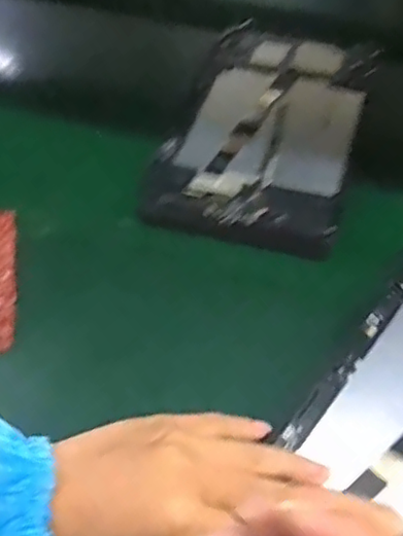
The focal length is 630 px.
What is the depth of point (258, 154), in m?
0.52
